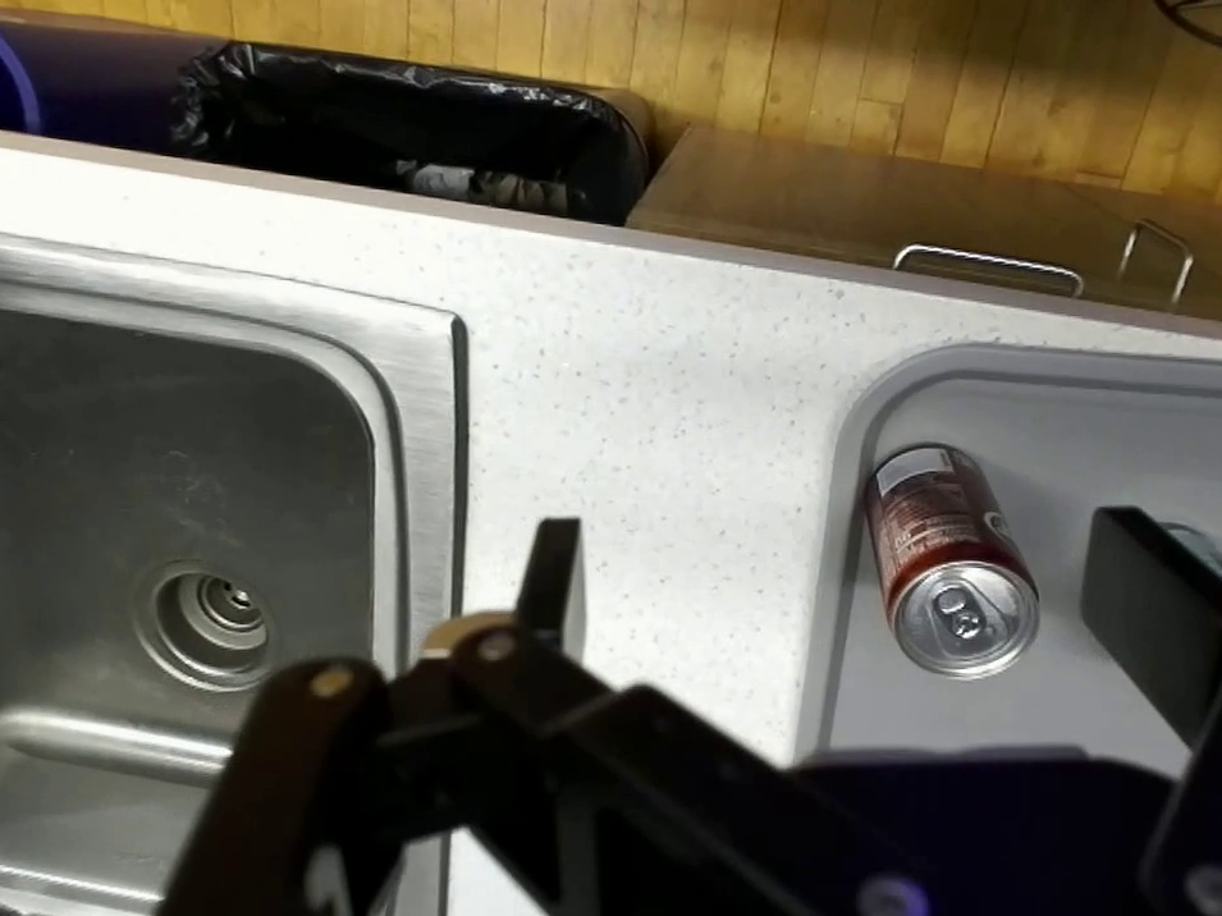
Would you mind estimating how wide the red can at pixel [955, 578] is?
55 mm

